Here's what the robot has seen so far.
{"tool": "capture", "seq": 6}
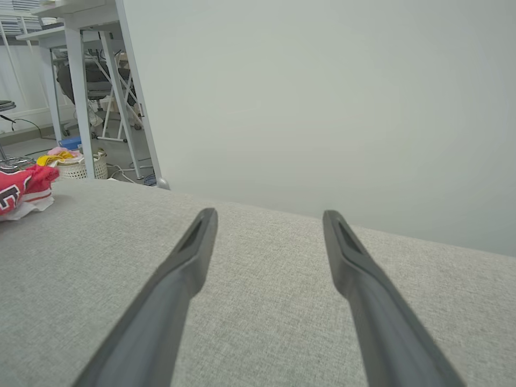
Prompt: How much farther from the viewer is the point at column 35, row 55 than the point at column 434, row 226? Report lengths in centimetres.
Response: 195.6 cm

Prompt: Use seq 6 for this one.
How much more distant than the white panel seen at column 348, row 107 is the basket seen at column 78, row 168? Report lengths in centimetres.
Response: 84.6 cm

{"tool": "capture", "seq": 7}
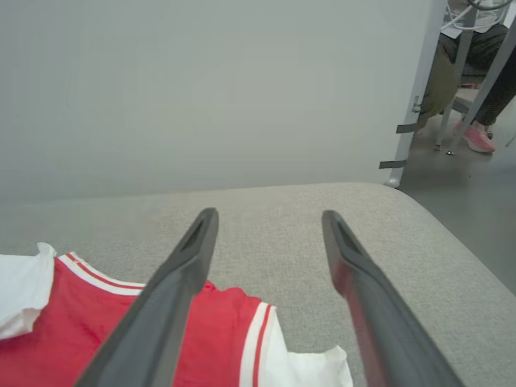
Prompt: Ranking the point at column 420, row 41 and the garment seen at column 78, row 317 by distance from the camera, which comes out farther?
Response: The point at column 420, row 41

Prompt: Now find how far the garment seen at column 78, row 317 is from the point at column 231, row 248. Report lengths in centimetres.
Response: 15.7 cm

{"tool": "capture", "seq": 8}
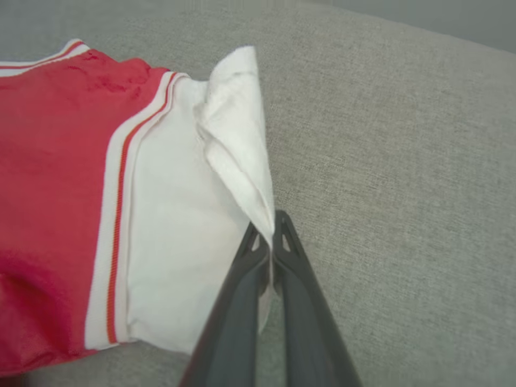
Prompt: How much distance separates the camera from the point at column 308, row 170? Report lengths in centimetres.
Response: 15.4 cm

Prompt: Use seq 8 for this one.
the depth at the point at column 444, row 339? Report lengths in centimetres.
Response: 12.1 cm

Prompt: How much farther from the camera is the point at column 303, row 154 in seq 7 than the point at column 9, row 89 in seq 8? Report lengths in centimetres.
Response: 47.7 cm

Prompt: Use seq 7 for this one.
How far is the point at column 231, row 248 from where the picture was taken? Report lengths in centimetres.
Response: 30.9 cm

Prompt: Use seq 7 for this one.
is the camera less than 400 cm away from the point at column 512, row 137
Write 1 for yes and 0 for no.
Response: 1

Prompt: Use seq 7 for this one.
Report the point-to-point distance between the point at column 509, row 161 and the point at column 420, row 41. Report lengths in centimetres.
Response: 144.2 cm

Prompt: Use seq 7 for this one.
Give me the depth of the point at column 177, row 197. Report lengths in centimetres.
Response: 42.4 cm

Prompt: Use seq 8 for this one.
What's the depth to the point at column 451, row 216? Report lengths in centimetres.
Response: 14.4 cm

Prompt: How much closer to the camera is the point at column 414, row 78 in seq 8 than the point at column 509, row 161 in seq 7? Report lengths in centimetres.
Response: 124.6 cm

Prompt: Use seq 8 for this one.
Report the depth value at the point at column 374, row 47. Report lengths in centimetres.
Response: 20.0 cm

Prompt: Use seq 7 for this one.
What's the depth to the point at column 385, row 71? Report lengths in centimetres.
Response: 54.2 cm

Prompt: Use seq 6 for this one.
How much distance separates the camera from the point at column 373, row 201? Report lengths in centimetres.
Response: 51.1 cm

